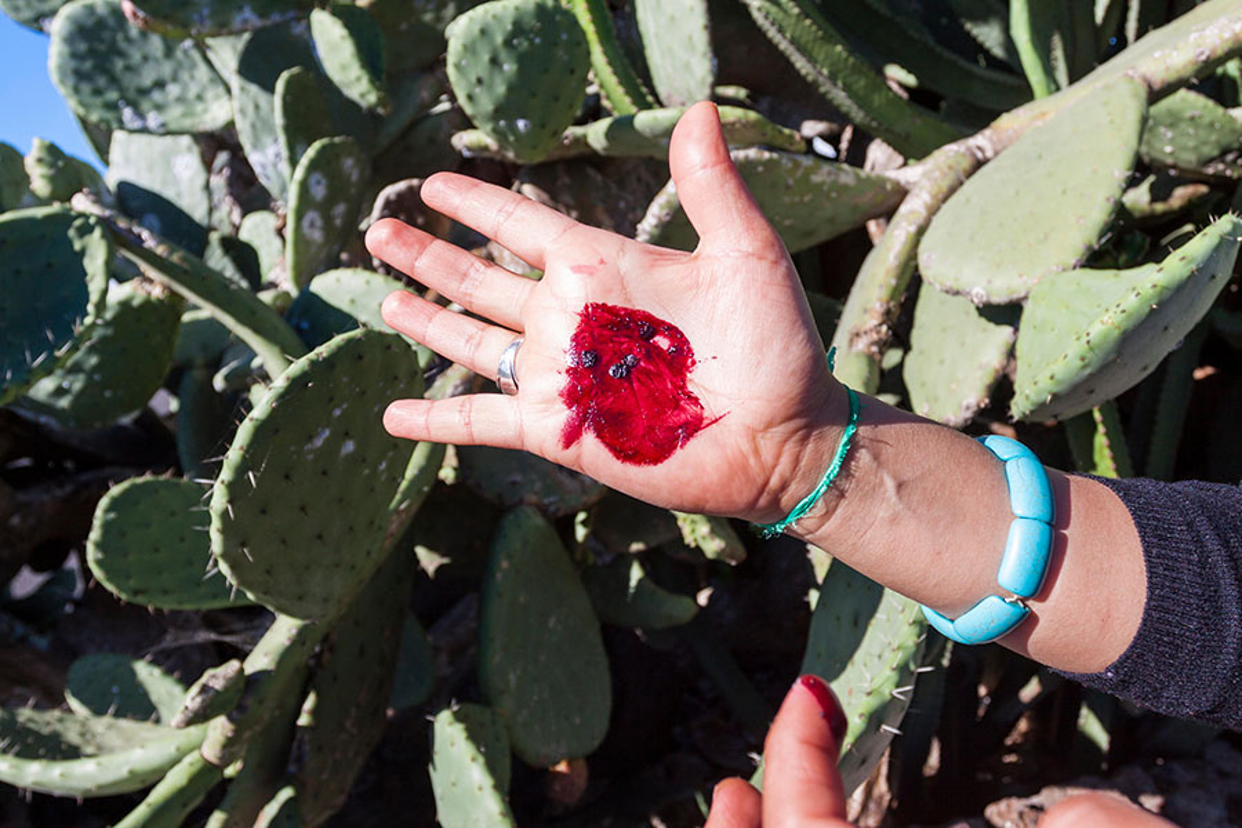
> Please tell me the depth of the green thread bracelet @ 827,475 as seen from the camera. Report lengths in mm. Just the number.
435
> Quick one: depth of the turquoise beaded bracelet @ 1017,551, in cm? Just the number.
41.6
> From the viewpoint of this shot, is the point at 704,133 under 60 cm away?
Yes.
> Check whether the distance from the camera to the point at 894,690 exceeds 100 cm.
No.
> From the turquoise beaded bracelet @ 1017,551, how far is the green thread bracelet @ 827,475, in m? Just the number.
0.069
